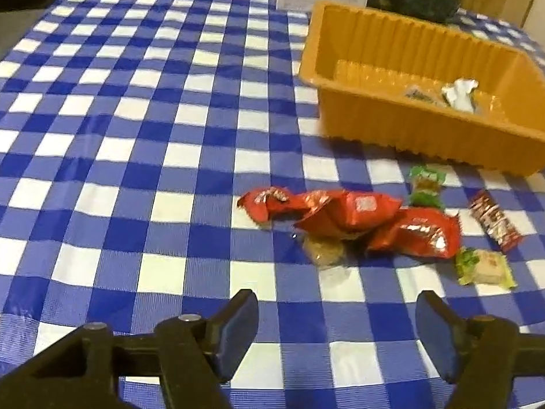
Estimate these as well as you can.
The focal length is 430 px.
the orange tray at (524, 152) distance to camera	14.3 inches
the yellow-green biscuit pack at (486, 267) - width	1.0 inches
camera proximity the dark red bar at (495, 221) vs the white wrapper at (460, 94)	The dark red bar
